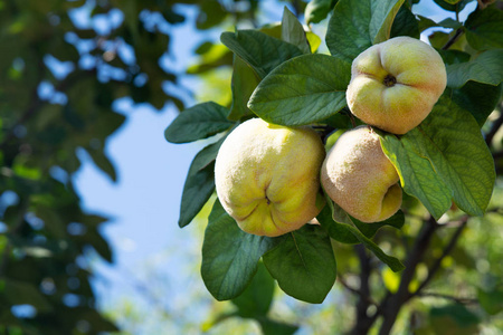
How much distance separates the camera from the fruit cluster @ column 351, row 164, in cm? 58.7 cm
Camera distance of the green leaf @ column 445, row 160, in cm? 62.7 cm
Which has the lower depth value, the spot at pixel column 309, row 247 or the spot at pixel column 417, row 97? the spot at pixel column 417, row 97
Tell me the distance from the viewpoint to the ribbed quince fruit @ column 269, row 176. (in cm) 61.4 cm
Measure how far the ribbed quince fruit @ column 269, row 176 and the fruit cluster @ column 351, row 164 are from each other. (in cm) 6.2 cm
